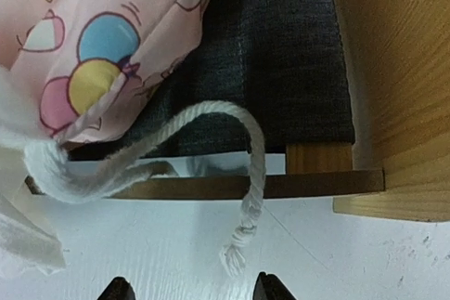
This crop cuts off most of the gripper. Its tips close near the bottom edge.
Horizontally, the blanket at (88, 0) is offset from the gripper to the left.
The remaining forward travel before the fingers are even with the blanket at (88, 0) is 7mm.
